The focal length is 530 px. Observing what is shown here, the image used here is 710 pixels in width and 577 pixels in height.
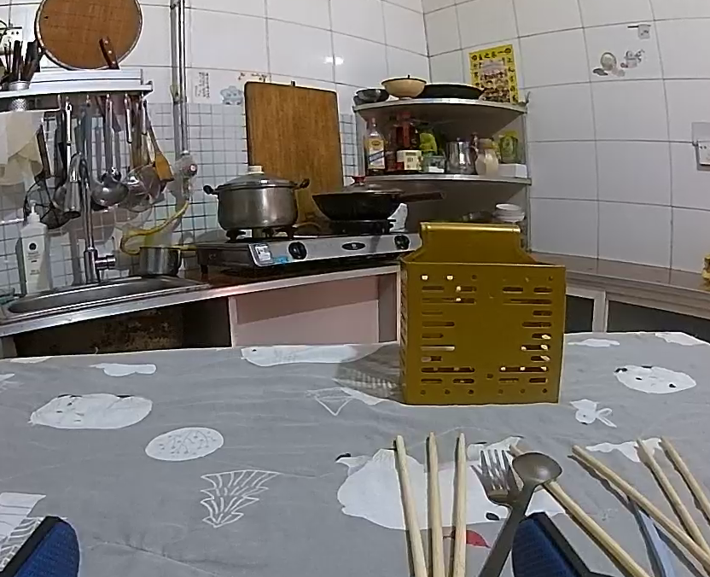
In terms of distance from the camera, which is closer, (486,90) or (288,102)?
(288,102)

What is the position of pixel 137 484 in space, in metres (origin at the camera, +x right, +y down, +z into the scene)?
(-0.146, 0.130, 0.316)

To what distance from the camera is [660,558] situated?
0.229 meters

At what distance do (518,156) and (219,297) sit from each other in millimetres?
1550

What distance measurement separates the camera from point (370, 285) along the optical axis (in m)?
1.657

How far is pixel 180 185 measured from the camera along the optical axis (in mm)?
1700

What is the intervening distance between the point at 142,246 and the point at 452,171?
1.290 m

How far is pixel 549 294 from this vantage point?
1.535ft

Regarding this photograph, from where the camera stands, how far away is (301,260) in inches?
58.09

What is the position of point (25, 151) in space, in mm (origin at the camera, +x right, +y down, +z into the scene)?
(-920, -433, 1270)

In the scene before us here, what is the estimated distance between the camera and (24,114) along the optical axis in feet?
4.154

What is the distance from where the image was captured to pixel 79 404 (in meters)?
0.457

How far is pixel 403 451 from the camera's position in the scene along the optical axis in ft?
1.228

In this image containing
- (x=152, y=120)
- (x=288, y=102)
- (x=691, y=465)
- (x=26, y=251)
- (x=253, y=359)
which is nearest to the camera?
(x=691, y=465)

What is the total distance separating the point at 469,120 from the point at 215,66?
1117 millimetres

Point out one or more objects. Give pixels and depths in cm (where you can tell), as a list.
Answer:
- yellow slotted utensil holder (482, 336): 47.2 cm
- grey patterned tablecloth (165, 531): 26.5 cm
- grey spoon (510, 524)
- sink counter (105, 300)

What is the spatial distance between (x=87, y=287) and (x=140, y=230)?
0.933 ft

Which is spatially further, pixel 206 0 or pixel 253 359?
pixel 206 0
